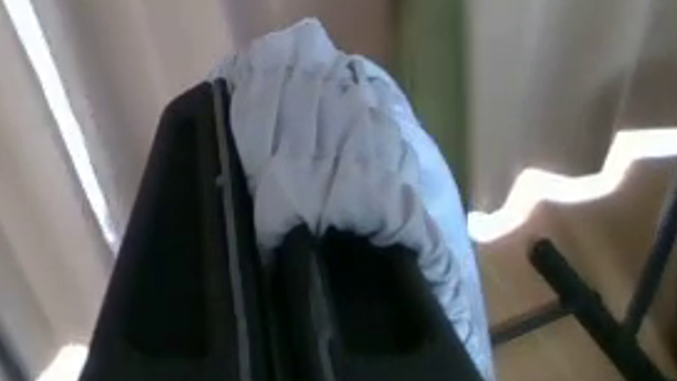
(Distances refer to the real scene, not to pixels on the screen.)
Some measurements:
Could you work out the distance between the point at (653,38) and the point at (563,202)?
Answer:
35.1 cm.
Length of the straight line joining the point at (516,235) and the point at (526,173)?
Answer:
14.8 cm.
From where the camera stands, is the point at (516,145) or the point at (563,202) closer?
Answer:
The point at (516,145).
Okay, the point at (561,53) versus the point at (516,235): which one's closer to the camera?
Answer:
The point at (561,53).
